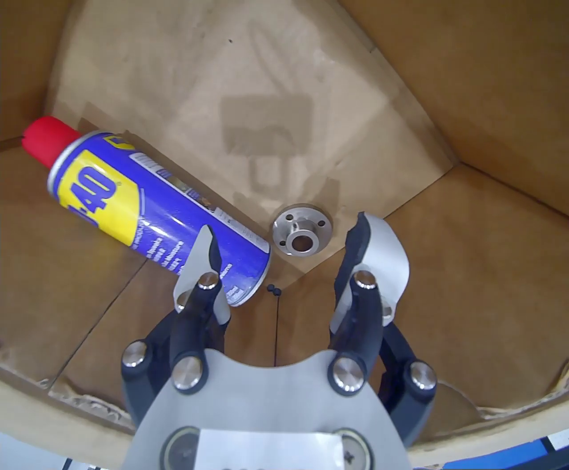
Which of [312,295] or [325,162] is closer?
[325,162]

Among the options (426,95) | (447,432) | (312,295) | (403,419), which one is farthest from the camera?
(312,295)

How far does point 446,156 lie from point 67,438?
1.038ft

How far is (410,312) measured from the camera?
129 millimetres

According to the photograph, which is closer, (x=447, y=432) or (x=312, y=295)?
(x=447, y=432)

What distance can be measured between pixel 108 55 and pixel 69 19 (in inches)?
1.33

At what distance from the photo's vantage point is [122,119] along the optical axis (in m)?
0.16

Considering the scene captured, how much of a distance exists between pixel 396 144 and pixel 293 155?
0.08 meters

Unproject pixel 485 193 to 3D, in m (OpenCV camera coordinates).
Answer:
(0.138, -0.023, 0.130)

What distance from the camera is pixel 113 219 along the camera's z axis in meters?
0.13

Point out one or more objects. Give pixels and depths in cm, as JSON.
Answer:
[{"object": "small metal flange", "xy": [302, 234], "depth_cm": 18.6}]

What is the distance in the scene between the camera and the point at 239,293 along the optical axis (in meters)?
0.17

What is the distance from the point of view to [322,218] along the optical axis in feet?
0.62

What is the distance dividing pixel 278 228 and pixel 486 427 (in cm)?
17.0

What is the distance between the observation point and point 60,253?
13.2 cm

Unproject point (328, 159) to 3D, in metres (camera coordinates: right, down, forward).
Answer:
(0.040, -0.053, 0.164)

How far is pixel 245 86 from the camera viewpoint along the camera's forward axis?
0.14m

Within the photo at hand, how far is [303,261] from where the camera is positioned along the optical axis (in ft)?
0.74
